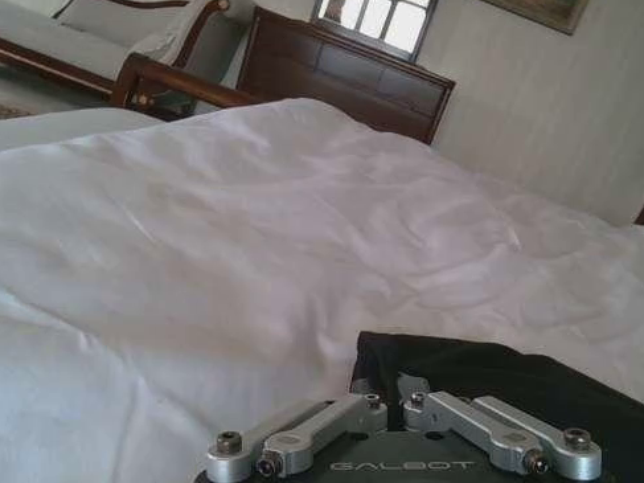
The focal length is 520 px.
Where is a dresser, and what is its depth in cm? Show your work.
Pixel: (295, 58)
Opposite edges: (247, 49), (444, 111)
Size in pixels = √((444 − 247)² + (111 − 49)²) = 207 px
Actual size ≈ 114.9 cm
Distance from the camera = focal length × actual size / size in pixels = 520 × 114.9 / 207 = 288.6 cm
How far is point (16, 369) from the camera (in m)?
0.172
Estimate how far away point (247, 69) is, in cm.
290.8
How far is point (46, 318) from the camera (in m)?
0.193
